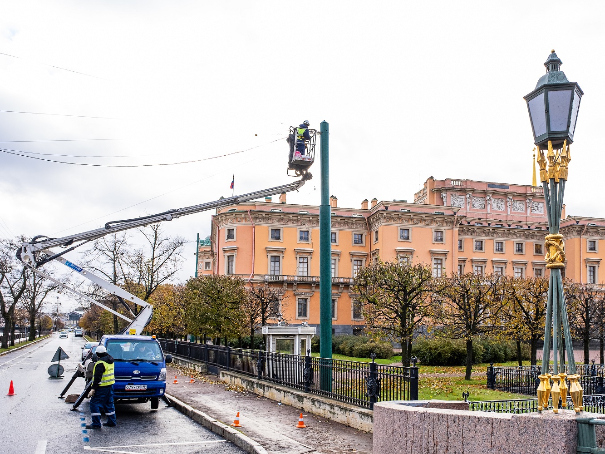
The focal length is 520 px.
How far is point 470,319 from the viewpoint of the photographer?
23.9m

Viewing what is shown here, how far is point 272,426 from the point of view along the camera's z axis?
10.7 metres

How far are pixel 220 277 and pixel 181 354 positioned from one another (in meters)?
5.91

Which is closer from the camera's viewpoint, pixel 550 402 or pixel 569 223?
pixel 550 402

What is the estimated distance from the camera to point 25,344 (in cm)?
6661

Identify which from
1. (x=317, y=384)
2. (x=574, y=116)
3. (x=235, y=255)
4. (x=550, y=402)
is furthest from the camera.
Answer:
(x=235, y=255)

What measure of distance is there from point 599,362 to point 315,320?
26.9m

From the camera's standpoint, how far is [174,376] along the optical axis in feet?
71.0

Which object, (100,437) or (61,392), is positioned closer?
(100,437)

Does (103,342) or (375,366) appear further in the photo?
(103,342)

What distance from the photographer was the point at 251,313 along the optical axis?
38.7m

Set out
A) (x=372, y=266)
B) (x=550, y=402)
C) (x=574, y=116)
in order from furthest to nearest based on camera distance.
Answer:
(x=372, y=266) > (x=550, y=402) > (x=574, y=116)

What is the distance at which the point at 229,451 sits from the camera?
9.13 meters

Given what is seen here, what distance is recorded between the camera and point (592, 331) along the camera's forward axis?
34567 millimetres

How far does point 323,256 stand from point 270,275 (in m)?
38.8

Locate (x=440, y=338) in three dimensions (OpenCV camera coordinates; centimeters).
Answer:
(771, 620, 2889)

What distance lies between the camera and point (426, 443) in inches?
204

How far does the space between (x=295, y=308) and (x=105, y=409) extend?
140 feet

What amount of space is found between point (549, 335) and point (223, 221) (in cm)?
5117

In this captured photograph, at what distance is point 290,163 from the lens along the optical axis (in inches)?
627

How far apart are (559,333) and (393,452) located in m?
2.26

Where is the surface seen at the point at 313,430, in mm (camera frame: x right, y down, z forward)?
(217, 4006, 10271)

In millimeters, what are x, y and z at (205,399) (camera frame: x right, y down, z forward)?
(-2705, 4841, 14681)
